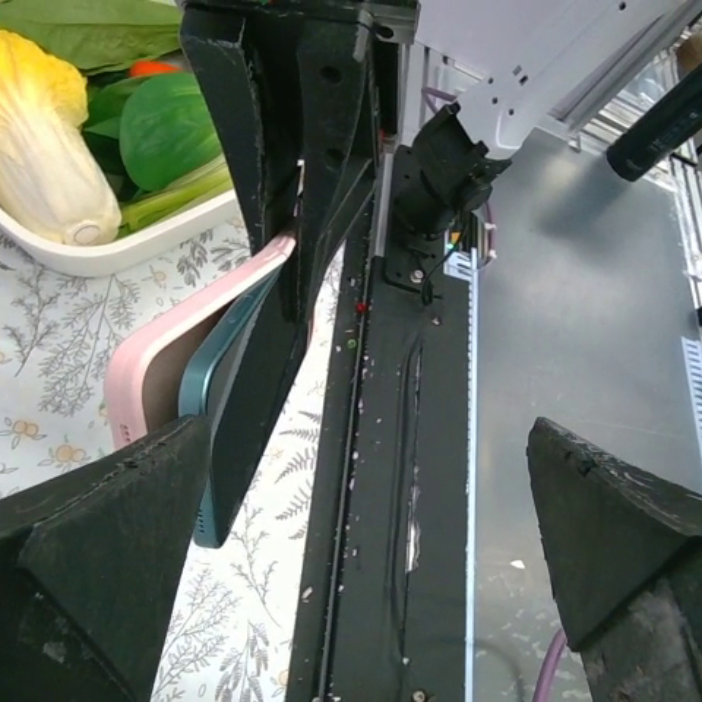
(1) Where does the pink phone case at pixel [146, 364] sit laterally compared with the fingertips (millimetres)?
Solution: Left: 58 millimetres.
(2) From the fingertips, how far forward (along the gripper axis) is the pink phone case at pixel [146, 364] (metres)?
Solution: 0.014 metres.
